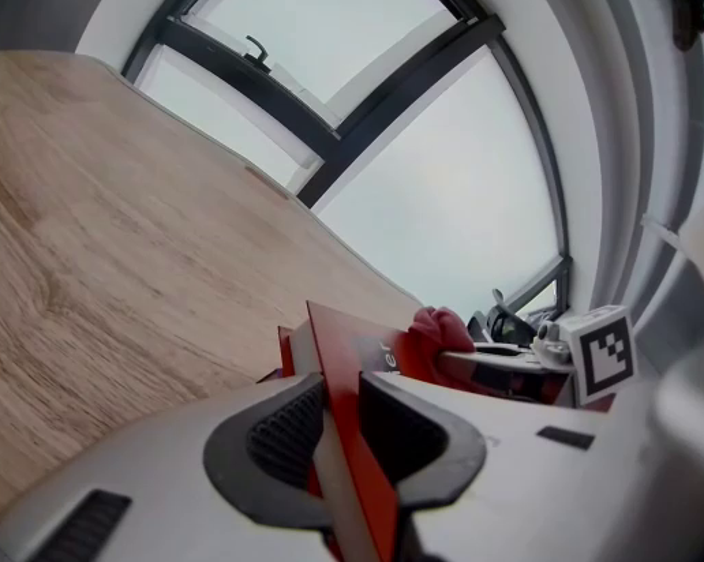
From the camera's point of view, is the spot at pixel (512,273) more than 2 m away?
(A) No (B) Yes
(A)

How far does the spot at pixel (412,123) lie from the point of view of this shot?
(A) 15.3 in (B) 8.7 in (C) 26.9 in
(C)

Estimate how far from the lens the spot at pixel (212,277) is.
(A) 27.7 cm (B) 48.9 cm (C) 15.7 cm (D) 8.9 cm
(C)

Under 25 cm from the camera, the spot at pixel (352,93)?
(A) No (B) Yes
(A)

